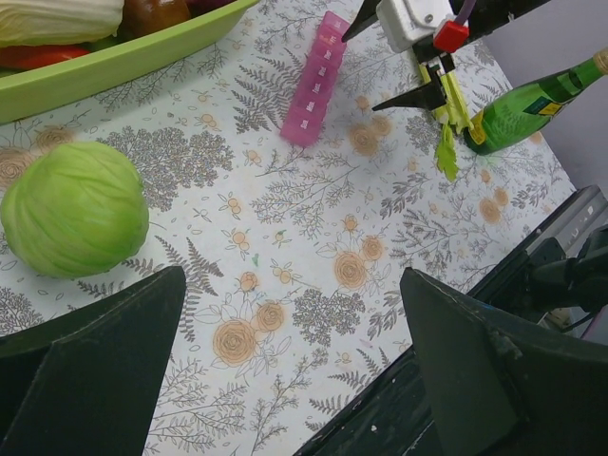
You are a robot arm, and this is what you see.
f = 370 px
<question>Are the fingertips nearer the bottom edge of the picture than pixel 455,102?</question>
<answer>yes</answer>
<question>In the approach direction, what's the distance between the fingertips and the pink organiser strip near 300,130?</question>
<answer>26.4 centimeters</answer>
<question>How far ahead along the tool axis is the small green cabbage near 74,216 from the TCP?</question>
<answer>7.4 centimeters</answer>
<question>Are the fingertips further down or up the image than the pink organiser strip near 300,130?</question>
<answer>down</answer>
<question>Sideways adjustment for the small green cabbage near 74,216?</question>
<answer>left 13.9 centimeters</answer>
